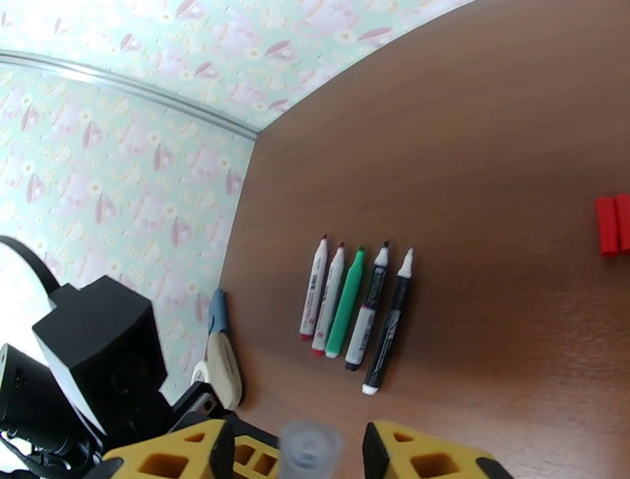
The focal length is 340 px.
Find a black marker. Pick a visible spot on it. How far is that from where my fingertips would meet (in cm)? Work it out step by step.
Where the fingertips would meet: at (314, 427), depth ≈ 9.0 cm
Black marker: at (375, 375), depth ≈ 28.7 cm
Ahead = object depth - fingertip depth = 28.7 - 9.0 = 19.7 cm
Right of the fingertips ≈ 6.0 cm
Down from the fingertips ≈ 5.3 cm
Straight-line distance = √(ahead² + right² + down²) = √(19.7² + 6.0² + 5.3²) = 21.3 cm
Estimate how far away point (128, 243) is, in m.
0.67
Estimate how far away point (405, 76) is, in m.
0.37
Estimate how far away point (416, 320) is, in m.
0.28
